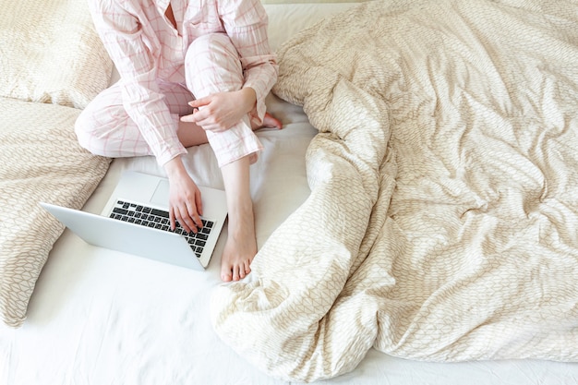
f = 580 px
(1) Distance of pixel (x=482, y=234) from the lens?
Solution: Approximately 130 centimetres.
(2) Distance of the silver laptop from the lens?
Solution: Approximately 140 centimetres.
(3) Distance of the laptop keyboard from the lens?
Solution: Approximately 140 centimetres.
(4) Distance of pixel (x=488, y=276) from the lens?
Solution: Approximately 124 centimetres.
